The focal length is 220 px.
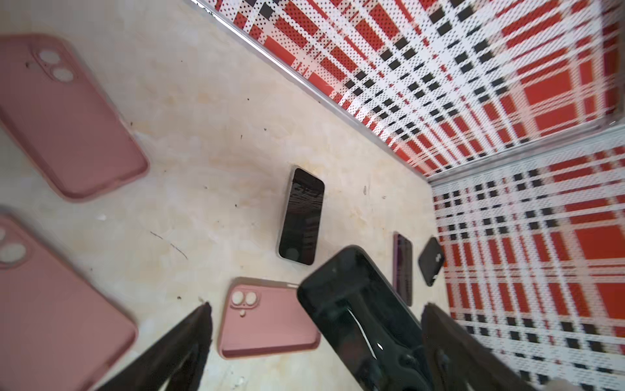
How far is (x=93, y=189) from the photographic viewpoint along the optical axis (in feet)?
0.698

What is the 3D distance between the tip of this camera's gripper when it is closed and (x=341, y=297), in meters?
0.091

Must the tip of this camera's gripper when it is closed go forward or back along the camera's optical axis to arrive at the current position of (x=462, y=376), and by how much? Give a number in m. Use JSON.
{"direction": "back", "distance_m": 0.023}

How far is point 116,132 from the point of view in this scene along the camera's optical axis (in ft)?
0.769

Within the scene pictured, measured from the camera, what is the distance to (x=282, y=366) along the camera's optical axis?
0.949 feet

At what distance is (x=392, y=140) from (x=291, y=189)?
1.469 ft

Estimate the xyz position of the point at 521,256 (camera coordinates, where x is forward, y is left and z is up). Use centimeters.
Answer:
(59.4, -55.2, -16.0)

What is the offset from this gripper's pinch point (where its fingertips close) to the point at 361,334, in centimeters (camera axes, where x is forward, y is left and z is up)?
(8.4, -3.7, -5.6)

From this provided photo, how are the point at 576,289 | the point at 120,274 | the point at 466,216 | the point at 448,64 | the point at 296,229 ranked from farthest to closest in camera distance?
the point at 466,216
the point at 576,289
the point at 448,64
the point at 296,229
the point at 120,274

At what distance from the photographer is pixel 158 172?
0.832 feet

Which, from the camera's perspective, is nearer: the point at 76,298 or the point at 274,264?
the point at 76,298

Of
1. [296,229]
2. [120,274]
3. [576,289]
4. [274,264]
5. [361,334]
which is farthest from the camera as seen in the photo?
[576,289]

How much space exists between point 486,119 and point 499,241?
1.083 ft

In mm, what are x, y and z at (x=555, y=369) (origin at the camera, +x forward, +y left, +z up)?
(500, -543, -376)

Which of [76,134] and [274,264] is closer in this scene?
[76,134]

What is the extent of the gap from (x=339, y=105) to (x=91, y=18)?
1.472 feet

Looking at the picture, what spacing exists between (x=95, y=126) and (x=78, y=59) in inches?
2.88

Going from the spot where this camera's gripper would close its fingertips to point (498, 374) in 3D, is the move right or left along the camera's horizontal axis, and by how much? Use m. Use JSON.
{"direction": "right", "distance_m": 0.050}

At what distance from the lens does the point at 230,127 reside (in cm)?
32.8

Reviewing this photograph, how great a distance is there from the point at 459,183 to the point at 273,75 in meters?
0.697

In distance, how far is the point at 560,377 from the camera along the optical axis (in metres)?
0.493

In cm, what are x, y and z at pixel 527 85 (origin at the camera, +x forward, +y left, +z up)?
(48.1, -46.1, 22.0)

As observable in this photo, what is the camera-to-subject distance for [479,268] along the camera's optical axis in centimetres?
65.7

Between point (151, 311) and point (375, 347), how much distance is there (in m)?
0.217

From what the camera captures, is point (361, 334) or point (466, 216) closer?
point (361, 334)

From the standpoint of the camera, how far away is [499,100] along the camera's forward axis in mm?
522

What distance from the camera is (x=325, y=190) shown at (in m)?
0.427
